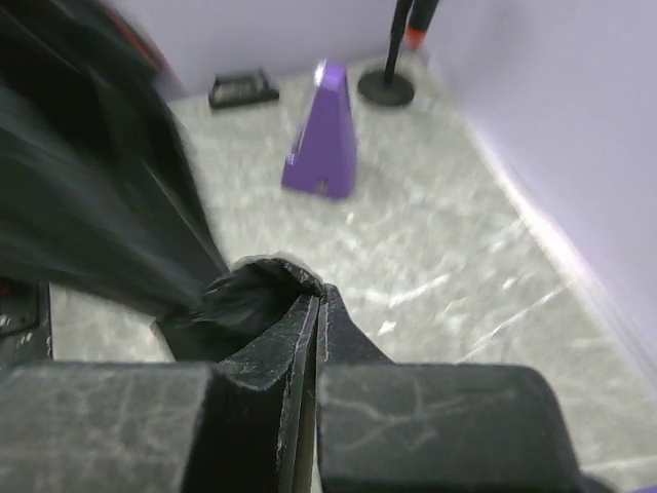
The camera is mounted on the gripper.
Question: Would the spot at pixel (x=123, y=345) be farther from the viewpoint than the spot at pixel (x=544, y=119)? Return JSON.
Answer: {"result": false}

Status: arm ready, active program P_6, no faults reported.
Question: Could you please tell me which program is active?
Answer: Program P_6

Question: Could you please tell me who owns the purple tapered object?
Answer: Sorry, I can't tell from the photo who owns it.

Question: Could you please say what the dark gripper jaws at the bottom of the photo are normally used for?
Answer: Gripping and holding objects

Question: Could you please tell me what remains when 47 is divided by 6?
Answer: A remainder of 5

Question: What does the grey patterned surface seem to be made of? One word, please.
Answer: Marble

